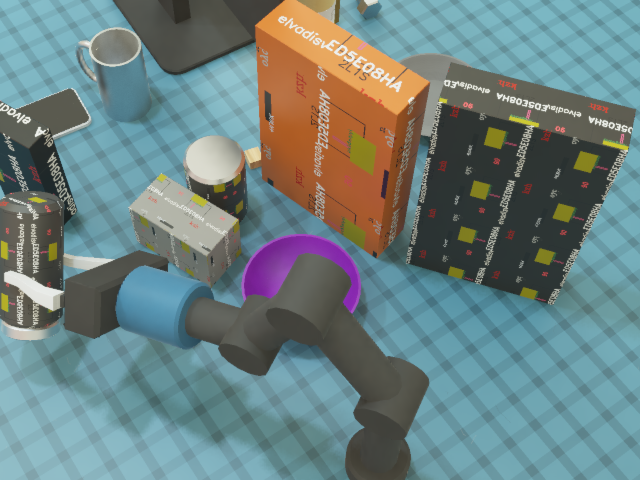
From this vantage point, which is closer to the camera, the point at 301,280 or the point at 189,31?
the point at 301,280

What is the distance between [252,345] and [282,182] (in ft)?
1.253

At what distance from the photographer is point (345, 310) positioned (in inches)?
33.06

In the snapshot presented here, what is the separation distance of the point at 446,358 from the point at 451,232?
15.1 centimetres

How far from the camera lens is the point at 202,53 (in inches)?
54.47

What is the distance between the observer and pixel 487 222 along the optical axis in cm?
109.5

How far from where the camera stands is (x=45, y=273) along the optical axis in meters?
1.040

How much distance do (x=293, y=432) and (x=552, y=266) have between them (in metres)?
0.354

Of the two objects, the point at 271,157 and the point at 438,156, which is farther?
the point at 271,157

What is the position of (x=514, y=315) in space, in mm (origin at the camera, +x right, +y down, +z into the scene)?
(237, 92, 1188)

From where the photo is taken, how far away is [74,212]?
124.5 cm

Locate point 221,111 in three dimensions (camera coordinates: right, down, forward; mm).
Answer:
(-136, -177, 1342)

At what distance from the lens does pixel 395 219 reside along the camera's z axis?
119.2 centimetres

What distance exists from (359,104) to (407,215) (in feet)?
0.918

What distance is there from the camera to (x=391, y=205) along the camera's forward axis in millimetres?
1144

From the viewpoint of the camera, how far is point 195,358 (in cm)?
114.7
